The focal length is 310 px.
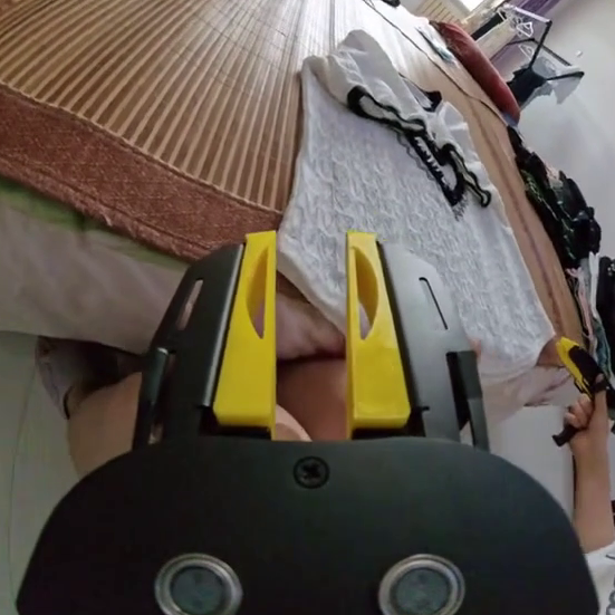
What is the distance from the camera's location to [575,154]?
2761 mm

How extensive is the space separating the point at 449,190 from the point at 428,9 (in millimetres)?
5557

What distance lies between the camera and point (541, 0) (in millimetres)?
2625

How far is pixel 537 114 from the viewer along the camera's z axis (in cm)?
311.8

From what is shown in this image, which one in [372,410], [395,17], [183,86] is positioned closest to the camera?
[372,410]

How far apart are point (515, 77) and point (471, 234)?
400.7 centimetres

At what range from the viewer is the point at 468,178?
0.661 m

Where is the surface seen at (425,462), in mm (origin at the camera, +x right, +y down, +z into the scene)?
(22, 31, 55)

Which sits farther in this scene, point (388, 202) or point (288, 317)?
point (388, 202)

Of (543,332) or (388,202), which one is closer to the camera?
(388,202)

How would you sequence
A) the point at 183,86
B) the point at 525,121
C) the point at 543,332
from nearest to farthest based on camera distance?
the point at 183,86
the point at 543,332
the point at 525,121

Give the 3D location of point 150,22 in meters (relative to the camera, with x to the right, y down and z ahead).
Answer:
(-0.202, -0.335, 0.248)

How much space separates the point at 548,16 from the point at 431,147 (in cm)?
642.1

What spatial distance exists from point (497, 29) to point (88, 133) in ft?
16.139

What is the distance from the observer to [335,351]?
0.324 meters

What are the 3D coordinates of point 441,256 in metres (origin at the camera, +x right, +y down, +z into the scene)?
(0.209, -0.074, 0.458)

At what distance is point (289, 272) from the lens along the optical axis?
10.56 inches

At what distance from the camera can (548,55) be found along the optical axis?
2569 millimetres

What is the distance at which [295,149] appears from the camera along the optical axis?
33.6 cm

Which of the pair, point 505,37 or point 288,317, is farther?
point 505,37

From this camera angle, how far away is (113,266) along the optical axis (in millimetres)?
217

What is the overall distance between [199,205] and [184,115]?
10.9 cm

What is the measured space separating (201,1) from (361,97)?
12.33 inches
